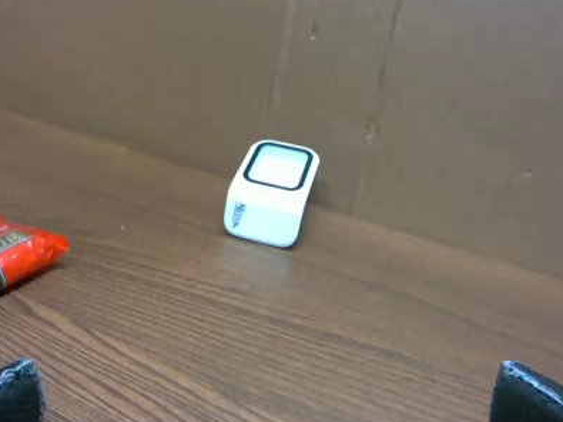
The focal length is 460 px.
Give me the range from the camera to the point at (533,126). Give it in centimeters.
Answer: 53.3 cm.
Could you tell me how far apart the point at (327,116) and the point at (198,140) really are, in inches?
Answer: 8.4 in.
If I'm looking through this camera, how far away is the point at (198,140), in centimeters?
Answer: 72.2 cm.
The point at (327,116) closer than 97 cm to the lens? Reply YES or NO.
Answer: YES.
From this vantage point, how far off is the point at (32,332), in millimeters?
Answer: 349 mm.
